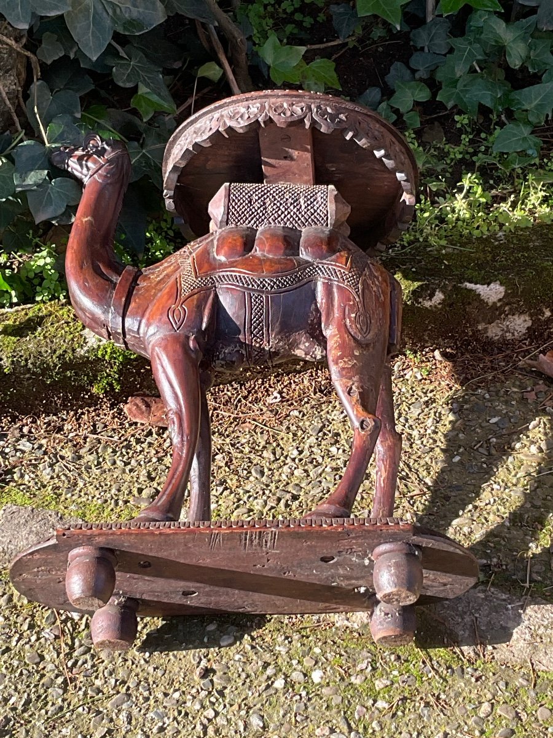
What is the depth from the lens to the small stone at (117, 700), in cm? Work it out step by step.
Opposite edges: (110, 708), (128, 694)
Actual size across the line of sight ≈ 5.5 cm
Size in pixels = sqrt((128 - 110)^2 + (708 - 694)^2) = 23 px
Focal length ≈ 750 px
Depth = focal length * actual size / size in pixels = 750 * 5.5 / 23 = 179.3 cm
